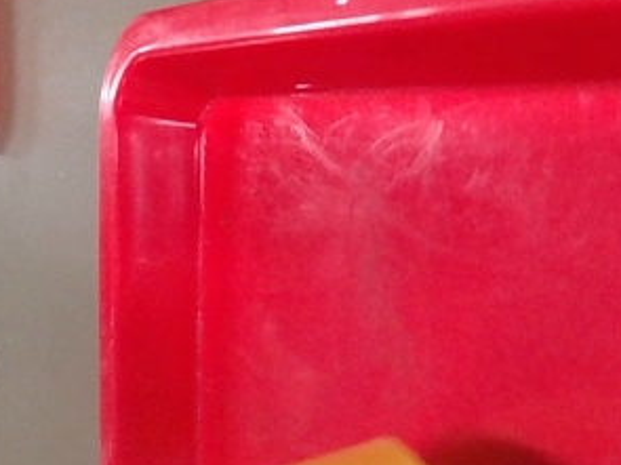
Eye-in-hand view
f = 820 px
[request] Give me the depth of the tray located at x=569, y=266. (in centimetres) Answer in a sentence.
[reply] Measured from the camera, the tray located at x=569, y=266 is 17 cm away.
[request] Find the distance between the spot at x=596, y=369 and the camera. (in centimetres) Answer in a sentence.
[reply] The depth at the spot at x=596, y=369 is 17 cm.
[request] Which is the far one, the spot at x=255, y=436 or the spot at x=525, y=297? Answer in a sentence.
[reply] Of the spot at x=255, y=436 and the spot at x=525, y=297, the more remote from the camera is the spot at x=255, y=436.
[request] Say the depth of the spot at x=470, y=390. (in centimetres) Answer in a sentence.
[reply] The distance from the camera to the spot at x=470, y=390 comes out to 20 cm.
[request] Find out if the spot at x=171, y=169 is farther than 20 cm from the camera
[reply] Yes.
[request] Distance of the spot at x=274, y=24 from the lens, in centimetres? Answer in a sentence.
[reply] The spot at x=274, y=24 has a depth from the camera of 21 cm.
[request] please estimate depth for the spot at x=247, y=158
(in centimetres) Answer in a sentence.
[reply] The z-distance from the camera to the spot at x=247, y=158 is 28 cm.
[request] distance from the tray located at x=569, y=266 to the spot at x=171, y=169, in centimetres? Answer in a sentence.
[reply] Going straight from the tray located at x=569, y=266 to the spot at x=171, y=169 covers 16 cm.
